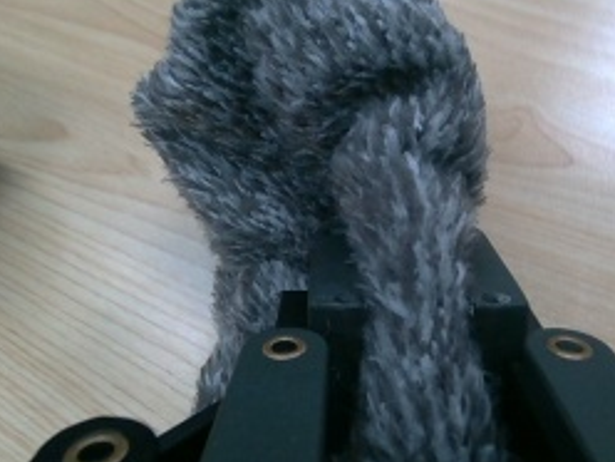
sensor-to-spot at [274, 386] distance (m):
0.065
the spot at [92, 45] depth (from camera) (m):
0.228
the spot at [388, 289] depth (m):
0.078
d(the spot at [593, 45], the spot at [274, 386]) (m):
0.188
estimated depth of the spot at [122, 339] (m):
0.154
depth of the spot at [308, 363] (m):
0.070
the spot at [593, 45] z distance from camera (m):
0.191
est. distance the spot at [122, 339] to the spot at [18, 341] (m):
0.030
